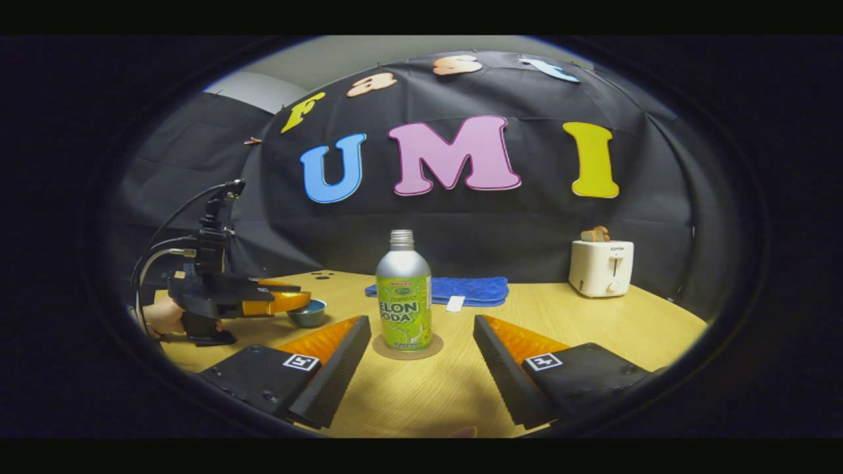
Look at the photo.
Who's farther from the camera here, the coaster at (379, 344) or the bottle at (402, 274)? The coaster.
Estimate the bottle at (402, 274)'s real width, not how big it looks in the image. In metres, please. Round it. 0.06m.
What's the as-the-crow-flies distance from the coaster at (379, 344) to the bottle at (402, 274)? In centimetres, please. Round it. 13cm.
